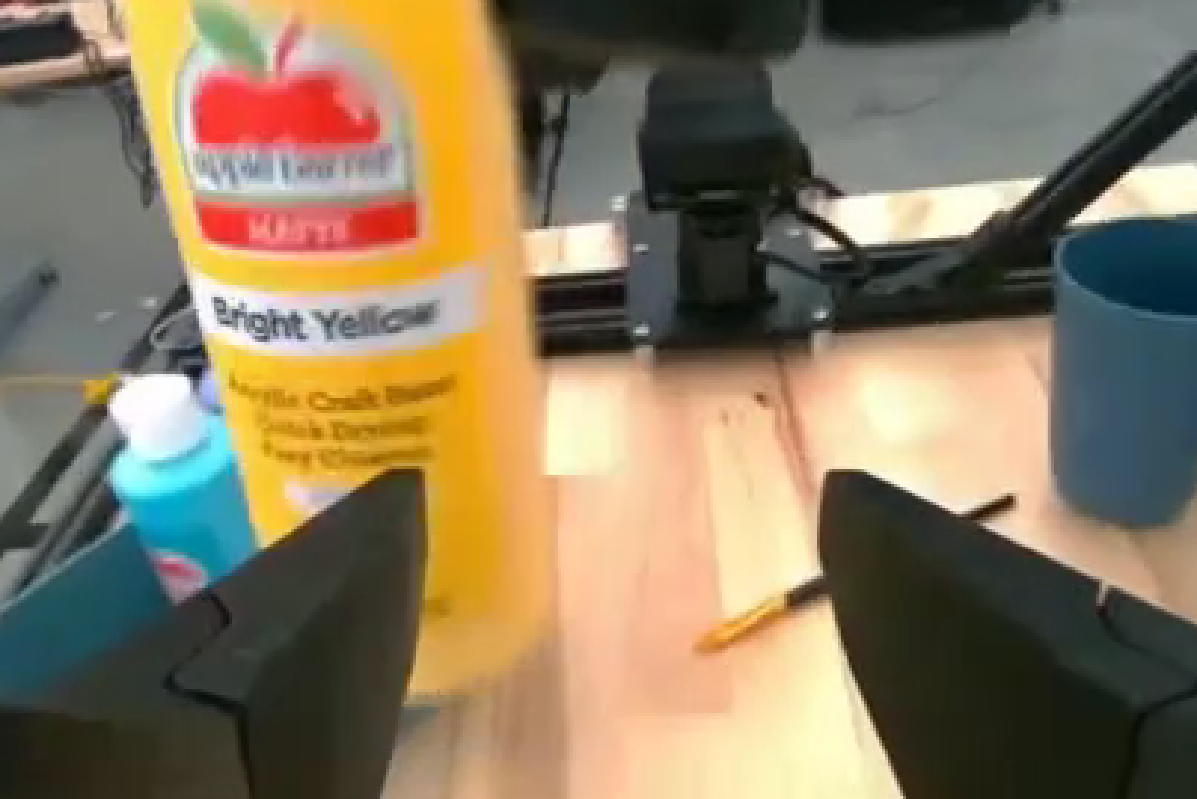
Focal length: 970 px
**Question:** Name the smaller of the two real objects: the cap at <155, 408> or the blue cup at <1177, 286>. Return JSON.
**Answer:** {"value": "cap"}

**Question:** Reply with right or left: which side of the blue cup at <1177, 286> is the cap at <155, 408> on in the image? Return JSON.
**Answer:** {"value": "left"}

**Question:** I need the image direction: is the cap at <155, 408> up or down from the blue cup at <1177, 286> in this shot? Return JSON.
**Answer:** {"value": "down"}

